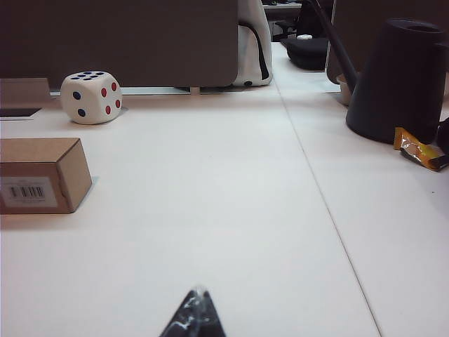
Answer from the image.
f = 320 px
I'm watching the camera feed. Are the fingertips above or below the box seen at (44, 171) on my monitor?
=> Below
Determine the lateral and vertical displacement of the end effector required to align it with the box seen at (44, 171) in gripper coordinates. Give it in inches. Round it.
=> Left 8 in / down 4 in
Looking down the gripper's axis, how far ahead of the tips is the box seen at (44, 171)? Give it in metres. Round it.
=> ~0.22 m
